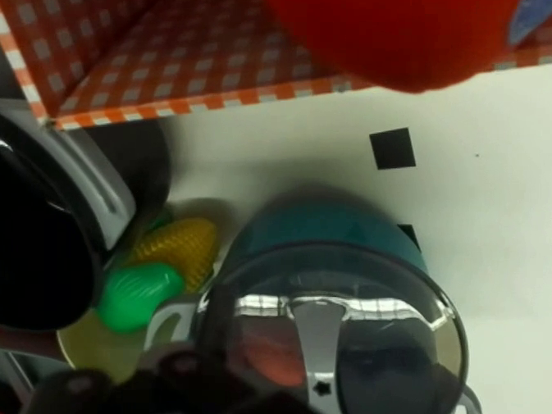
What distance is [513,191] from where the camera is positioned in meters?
0.286

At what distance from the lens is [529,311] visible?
0.323 m

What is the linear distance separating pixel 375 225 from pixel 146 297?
0.393 feet

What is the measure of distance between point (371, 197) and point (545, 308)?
4.53 inches

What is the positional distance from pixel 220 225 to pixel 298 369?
109 mm

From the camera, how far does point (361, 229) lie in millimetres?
280

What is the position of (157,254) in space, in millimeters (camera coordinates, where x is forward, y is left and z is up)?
(304, 60, -24)

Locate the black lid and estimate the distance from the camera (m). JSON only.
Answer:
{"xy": [350, 332], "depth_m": 0.234}

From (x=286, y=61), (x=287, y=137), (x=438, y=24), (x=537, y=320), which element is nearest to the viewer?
(x=438, y=24)

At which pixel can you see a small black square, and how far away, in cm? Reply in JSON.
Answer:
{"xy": [393, 149], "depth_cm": 28.6}

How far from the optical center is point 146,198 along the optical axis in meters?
0.252

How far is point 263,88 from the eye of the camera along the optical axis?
0.560 ft

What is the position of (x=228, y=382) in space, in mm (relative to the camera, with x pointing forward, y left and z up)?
(108, 9, -32)

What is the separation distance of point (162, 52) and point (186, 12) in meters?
0.029

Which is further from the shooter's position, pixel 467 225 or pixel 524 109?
pixel 467 225

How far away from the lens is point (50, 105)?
0.189m

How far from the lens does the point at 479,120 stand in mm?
271

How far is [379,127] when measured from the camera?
28.1 centimetres

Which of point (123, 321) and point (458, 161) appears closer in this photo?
point (458, 161)
